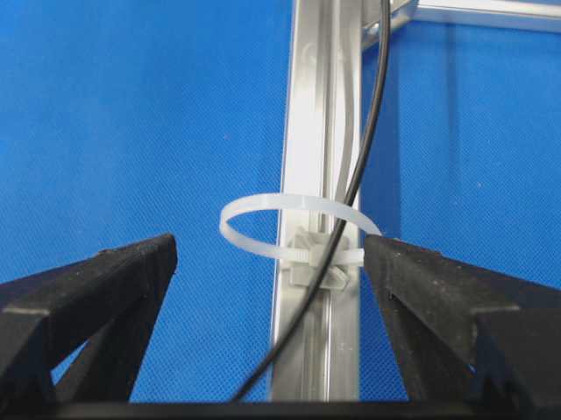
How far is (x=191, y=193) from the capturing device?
0.238 metres

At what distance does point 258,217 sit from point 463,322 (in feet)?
0.472

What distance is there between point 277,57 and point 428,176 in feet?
0.296

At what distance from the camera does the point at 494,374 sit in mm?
87

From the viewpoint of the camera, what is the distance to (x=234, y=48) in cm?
27.1

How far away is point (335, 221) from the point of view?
204mm

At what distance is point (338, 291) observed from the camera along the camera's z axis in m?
0.193

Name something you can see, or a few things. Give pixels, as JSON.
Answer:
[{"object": "wire", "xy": [355, 187]}]

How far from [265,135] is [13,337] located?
0.178 meters

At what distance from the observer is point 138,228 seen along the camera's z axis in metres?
0.231

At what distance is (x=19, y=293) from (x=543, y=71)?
25.8 cm

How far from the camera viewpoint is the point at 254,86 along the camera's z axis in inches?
10.33

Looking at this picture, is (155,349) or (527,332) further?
(155,349)

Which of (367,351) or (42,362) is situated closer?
(42,362)

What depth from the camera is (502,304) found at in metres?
0.097

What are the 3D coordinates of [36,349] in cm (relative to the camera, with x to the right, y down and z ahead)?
(-3.6, 2.0, 8.6)

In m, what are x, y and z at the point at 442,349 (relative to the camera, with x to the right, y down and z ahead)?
(0.036, 0.029, 0.124)

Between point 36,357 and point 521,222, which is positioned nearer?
point 36,357
